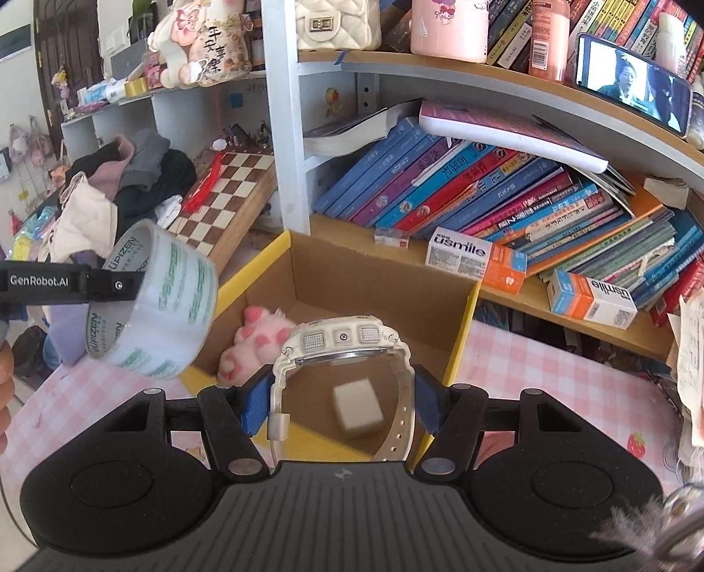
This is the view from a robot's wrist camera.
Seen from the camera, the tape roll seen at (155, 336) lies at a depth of 15.1 cm.
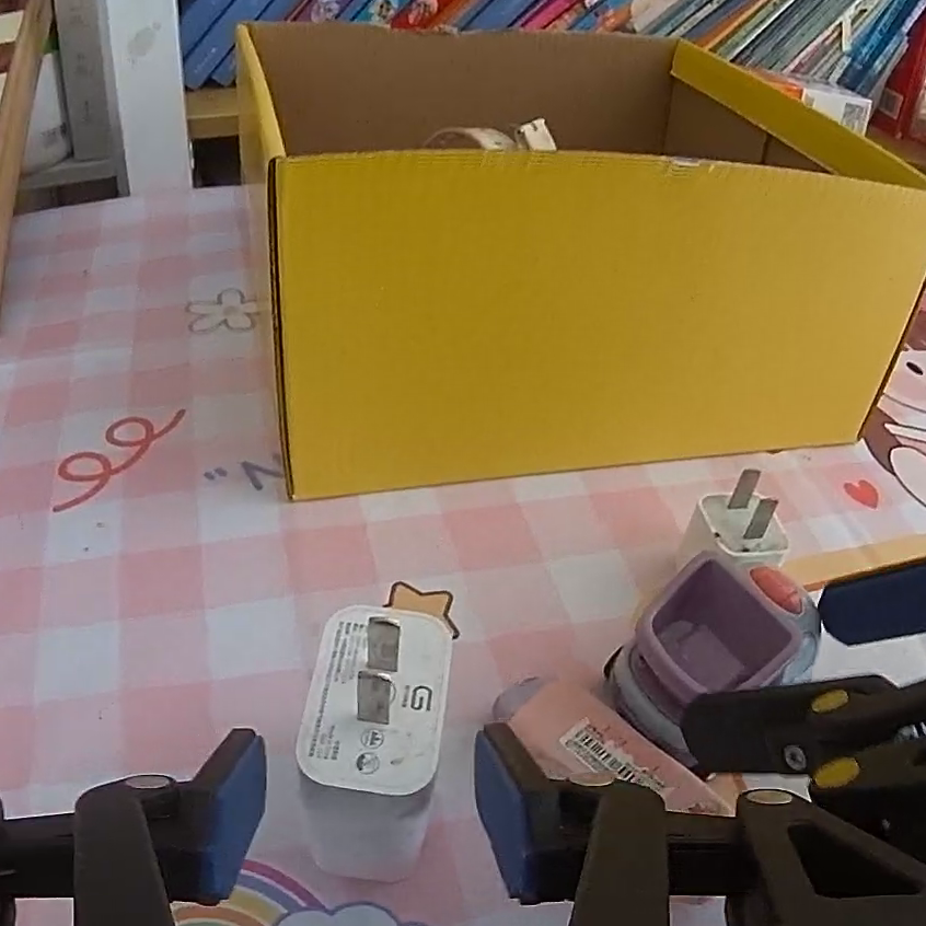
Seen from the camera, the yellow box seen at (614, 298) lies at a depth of 23.0 cm.
